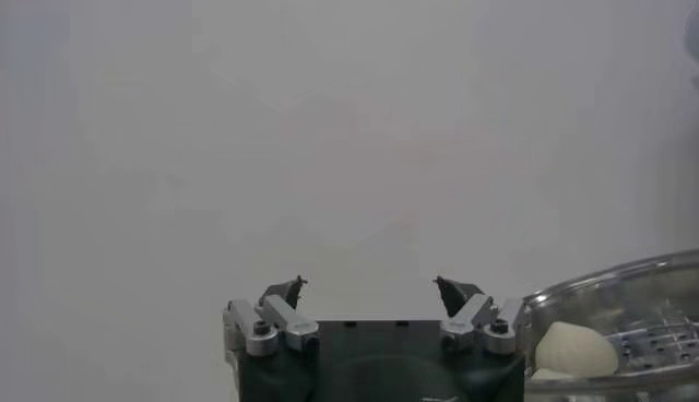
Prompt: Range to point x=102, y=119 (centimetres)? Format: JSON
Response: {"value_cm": 57.0}

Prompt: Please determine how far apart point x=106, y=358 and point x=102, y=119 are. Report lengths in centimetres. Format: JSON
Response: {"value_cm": 37.1}

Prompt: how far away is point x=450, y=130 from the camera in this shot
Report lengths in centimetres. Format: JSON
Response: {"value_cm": 68.3}

